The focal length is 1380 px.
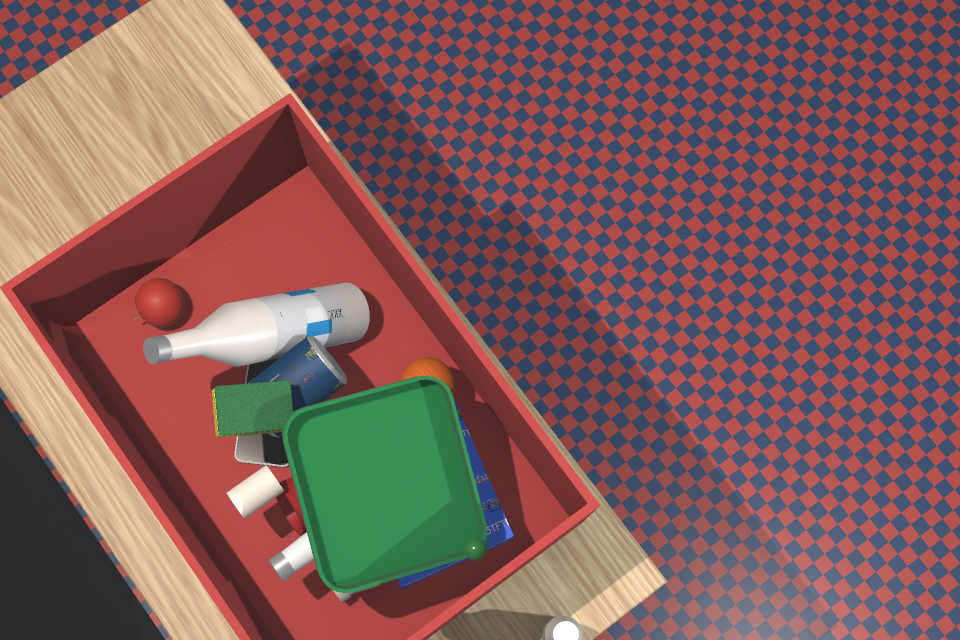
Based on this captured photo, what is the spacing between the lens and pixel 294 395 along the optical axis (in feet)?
5.311

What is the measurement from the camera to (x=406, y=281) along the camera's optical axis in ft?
5.552

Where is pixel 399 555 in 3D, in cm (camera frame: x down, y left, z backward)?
(27.2, 9.3, -159.5)

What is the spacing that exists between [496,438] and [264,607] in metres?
0.356

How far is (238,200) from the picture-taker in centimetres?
178.2

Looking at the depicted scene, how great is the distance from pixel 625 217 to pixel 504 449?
3.699 ft

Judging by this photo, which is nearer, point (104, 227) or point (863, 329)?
point (104, 227)

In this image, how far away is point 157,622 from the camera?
102.01 inches

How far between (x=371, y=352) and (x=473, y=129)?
1.136m

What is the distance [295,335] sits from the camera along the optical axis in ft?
5.409

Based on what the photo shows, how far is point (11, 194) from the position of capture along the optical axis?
1823 millimetres

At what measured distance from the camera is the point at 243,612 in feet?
5.171

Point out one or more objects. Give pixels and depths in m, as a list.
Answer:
- cylinder (255, 492): 1.593 m
- tray (383, 482): 1.595 m

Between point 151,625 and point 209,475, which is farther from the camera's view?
point 151,625

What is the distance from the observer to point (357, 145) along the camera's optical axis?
281.1 cm

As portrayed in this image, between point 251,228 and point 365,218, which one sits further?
point 251,228

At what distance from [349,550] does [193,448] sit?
287 millimetres

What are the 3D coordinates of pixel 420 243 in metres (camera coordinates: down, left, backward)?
(-0.153, 0.119, -2.766)
